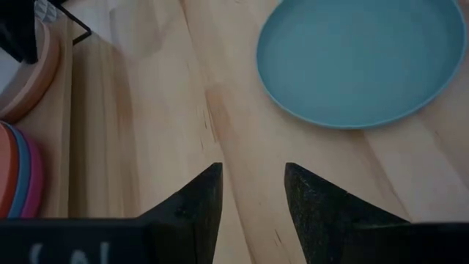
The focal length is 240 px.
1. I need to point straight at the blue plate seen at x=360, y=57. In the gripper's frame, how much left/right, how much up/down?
120mm right and 47mm up
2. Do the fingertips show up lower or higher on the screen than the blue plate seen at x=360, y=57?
lower
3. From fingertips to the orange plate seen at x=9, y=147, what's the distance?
289mm
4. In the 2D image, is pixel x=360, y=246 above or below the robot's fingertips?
below
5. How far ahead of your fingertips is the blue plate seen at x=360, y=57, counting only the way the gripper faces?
163mm
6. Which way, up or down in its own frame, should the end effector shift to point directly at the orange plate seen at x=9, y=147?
down
